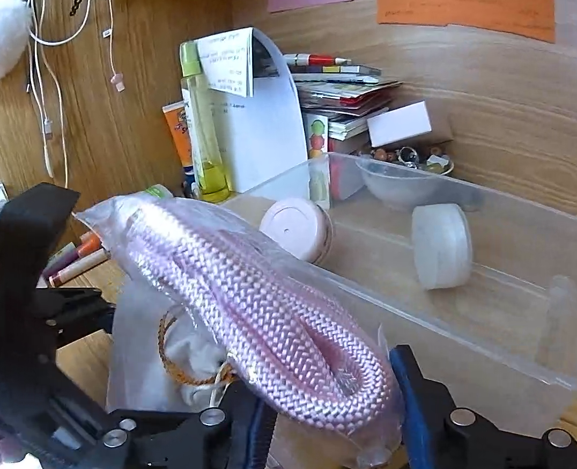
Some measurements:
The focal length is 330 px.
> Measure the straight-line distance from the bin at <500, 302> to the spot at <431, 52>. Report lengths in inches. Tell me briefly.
Straight line: 11.2 inches.
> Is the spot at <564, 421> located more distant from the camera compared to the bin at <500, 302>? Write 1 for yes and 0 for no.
0
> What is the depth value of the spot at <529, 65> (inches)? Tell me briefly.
Close to 9.6 inches.
